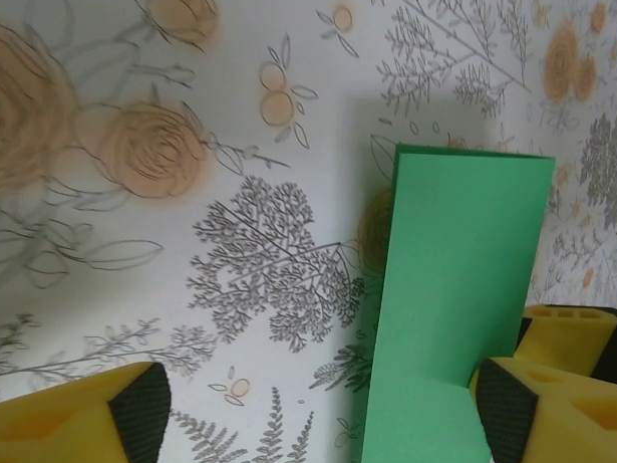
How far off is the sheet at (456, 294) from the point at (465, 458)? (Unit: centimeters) 9.2
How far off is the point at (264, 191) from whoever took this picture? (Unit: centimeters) 13.5
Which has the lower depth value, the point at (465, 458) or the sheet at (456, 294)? sheet at (456, 294)
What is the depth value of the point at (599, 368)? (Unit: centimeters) 20.4
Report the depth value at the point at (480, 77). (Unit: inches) 7.7
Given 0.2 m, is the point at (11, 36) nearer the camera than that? yep
